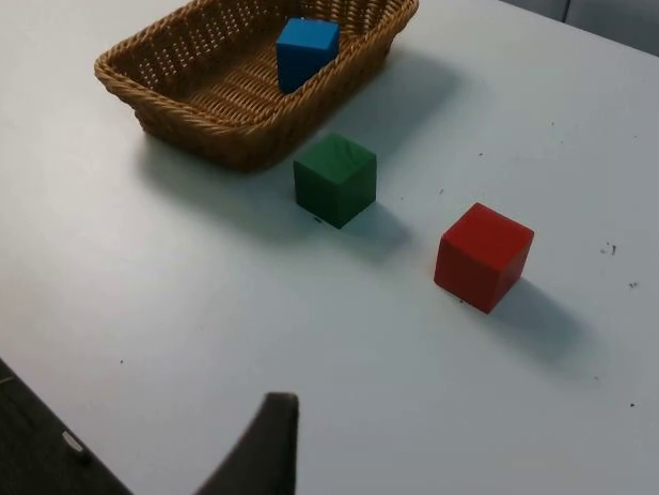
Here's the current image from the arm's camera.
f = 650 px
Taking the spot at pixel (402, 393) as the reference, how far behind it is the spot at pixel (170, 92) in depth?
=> The depth of the spot at pixel (170, 92) minus the depth of the spot at pixel (402, 393) comes out to 8.7 in.
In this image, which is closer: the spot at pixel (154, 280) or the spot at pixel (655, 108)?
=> Of the two, the spot at pixel (154, 280) and the spot at pixel (655, 108), the one nearest the camera is the spot at pixel (154, 280).
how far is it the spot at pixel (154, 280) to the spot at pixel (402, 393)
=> The estimated distance from the spot at pixel (402, 393) to the spot at pixel (154, 280) is 8.3 in.
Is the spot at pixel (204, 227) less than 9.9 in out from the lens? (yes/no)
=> no
